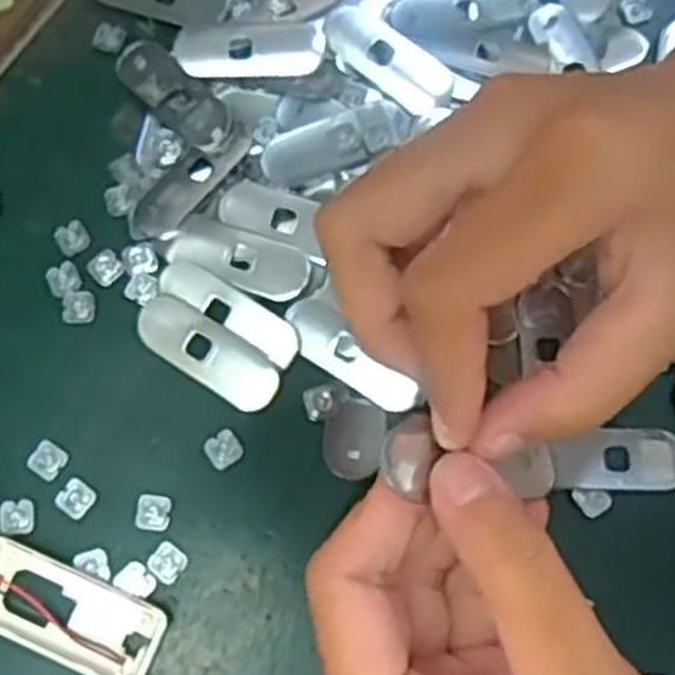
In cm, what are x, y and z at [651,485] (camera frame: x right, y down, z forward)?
(9.7, 4.5, 30.3)

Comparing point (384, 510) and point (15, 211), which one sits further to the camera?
point (15, 211)

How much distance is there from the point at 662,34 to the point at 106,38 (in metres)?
0.196

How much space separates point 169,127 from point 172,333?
7.2cm

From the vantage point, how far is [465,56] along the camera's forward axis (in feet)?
1.065

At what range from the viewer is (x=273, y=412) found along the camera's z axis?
30.0cm

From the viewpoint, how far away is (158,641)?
0.277 metres

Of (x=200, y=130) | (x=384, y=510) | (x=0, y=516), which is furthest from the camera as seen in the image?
(x=200, y=130)

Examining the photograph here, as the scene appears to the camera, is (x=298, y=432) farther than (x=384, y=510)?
Yes

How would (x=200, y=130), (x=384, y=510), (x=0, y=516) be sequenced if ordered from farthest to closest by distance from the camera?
(x=200, y=130), (x=0, y=516), (x=384, y=510)

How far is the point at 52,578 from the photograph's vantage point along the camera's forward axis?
0.923ft

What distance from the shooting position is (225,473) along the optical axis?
0.972ft

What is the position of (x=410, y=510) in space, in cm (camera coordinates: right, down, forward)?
(1.6, 3.9, 21.9)

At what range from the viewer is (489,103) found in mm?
212

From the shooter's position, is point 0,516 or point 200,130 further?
point 200,130

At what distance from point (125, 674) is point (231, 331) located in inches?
4.13

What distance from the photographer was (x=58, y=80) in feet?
1.045

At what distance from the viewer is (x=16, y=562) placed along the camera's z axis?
27.9 centimetres

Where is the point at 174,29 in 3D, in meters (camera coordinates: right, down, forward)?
(-0.057, -0.108, 0.322)

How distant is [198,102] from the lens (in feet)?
1.036

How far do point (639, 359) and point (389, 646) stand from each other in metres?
0.083

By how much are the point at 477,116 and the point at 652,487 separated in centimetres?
14.8

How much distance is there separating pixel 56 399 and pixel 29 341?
2.1 cm
